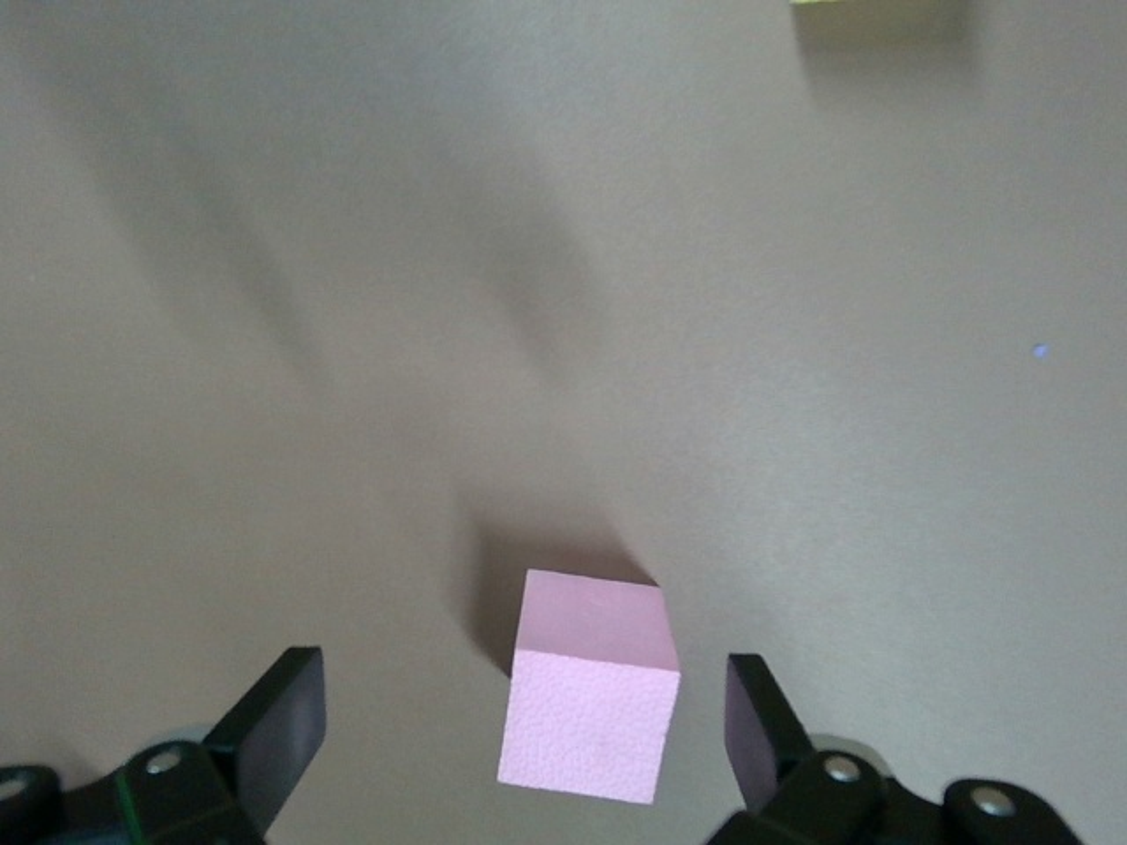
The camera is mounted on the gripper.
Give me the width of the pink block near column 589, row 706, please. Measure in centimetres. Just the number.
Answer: 5.9
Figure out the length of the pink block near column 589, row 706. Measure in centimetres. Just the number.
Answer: 8.4
